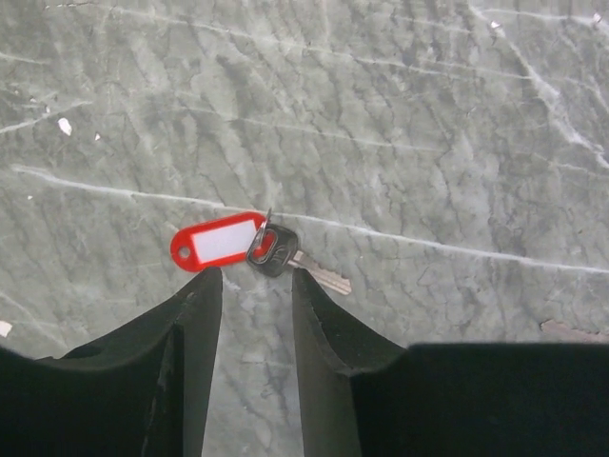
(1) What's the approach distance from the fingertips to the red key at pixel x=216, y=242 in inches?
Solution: 1.5 in
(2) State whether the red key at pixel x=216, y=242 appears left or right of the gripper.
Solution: Left
